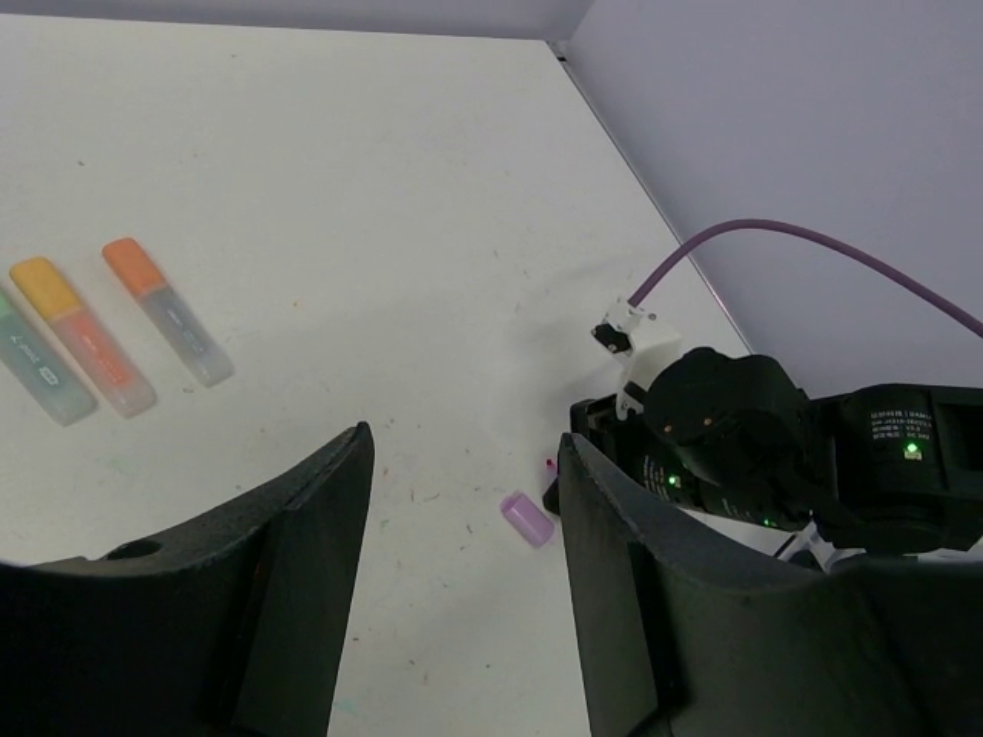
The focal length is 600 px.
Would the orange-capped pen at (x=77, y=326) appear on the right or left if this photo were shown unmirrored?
left
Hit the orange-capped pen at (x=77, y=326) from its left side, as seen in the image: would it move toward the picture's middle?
yes
